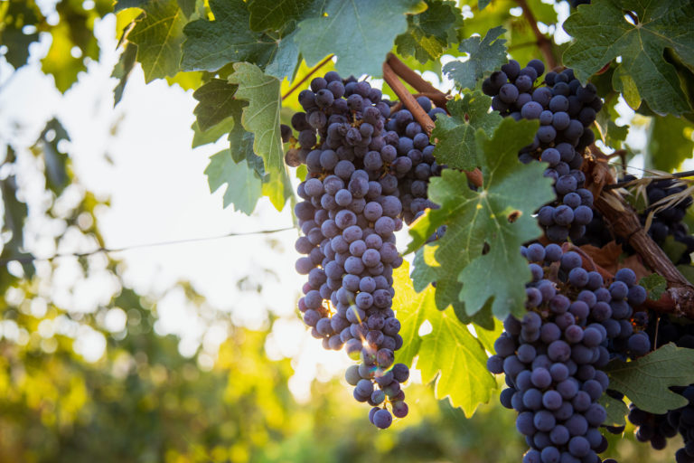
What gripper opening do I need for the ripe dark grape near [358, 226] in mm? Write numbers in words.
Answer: eighty millimetres
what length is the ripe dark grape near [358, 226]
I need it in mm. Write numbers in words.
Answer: two hundred four millimetres
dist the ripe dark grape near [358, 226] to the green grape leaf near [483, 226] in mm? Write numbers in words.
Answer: seventy-nine millimetres
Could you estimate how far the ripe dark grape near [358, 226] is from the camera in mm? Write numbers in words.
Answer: four hundred forty-eight millimetres
